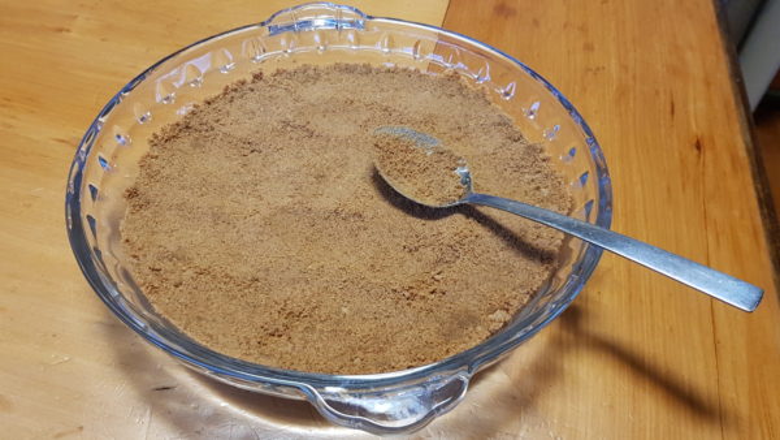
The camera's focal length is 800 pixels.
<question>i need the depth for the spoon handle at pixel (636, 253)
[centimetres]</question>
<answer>34.4 cm</answer>
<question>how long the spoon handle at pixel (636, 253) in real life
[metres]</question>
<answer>0.129 m</answer>
